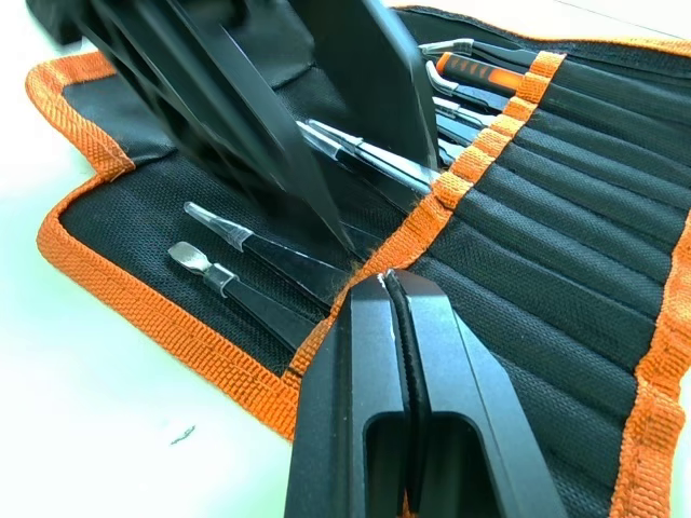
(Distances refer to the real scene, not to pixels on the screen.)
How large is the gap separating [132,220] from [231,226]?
1.29 inches

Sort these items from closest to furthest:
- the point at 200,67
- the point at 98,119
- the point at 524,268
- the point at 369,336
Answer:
the point at 369,336
the point at 200,67
the point at 524,268
the point at 98,119

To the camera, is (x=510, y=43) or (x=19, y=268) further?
(x=510, y=43)

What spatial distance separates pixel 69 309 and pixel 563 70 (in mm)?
202

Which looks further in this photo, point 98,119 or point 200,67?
point 98,119

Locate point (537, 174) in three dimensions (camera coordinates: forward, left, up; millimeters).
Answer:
(145, -65, 29)

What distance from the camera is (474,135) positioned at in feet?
0.516

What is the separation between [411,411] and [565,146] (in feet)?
0.442

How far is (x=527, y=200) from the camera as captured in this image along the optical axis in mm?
137

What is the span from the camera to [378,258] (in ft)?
0.399

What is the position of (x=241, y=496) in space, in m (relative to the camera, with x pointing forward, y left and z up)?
(0.091, 0.022, -0.050)

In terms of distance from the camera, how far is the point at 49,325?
0.115 m

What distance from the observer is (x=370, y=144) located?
0.147m

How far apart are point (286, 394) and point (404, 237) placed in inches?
2.17

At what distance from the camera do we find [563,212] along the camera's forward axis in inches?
5.25

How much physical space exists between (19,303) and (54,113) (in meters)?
0.081

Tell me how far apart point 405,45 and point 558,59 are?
0.346 ft

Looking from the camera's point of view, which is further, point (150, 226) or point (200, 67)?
point (150, 226)

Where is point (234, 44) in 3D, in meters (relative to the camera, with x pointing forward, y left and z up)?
(0.096, 0.025, 0.049)

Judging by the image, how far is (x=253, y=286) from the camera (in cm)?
11.8

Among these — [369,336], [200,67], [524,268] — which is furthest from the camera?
[524,268]

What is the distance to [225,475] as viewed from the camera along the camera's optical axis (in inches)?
3.67

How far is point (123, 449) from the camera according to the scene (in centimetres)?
9.7
